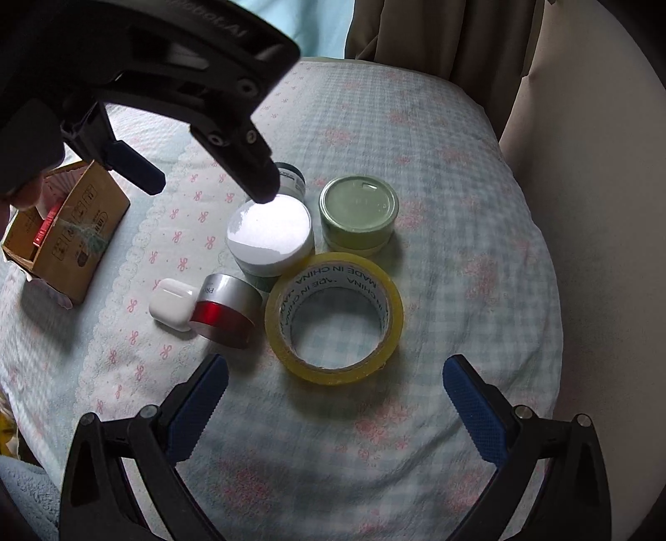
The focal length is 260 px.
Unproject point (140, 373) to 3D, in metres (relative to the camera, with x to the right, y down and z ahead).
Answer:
(-0.186, 0.086, 0.184)

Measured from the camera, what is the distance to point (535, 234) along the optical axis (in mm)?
259

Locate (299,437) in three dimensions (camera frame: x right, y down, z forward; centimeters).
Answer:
(-2.5, 11.5, 16.7)

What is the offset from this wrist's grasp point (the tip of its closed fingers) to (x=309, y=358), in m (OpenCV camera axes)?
(-0.020, 0.023, 0.067)

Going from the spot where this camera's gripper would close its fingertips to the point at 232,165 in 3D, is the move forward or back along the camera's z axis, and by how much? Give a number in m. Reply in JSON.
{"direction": "back", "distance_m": 0.051}

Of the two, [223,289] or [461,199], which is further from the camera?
[461,199]

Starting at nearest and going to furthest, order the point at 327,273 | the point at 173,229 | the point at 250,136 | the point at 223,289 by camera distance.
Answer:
the point at 250,136
the point at 223,289
the point at 327,273
the point at 173,229

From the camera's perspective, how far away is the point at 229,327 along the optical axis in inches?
6.75

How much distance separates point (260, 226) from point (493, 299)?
8.72 inches

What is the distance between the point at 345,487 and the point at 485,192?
0.36m

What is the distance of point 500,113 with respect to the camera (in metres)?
0.47

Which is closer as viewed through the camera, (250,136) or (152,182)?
(250,136)

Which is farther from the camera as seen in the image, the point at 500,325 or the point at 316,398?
the point at 500,325

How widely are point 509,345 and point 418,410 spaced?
108mm

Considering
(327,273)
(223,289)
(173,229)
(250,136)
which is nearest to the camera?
(250,136)

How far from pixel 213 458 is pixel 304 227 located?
0.661 ft

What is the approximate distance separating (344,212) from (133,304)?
241mm

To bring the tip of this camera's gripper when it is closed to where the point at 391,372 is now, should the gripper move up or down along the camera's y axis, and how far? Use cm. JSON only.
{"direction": "down", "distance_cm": 3.3}

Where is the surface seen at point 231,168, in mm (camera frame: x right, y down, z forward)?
(-36, -41, 79)

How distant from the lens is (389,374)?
0.19m

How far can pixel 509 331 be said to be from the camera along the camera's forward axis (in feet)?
0.66

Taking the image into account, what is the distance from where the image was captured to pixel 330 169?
0.928ft

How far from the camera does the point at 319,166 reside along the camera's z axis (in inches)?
11.27

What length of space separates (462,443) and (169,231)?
0.37 m

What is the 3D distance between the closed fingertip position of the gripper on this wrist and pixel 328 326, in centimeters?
7.8

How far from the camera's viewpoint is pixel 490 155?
326mm

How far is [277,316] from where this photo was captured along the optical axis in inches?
6.74
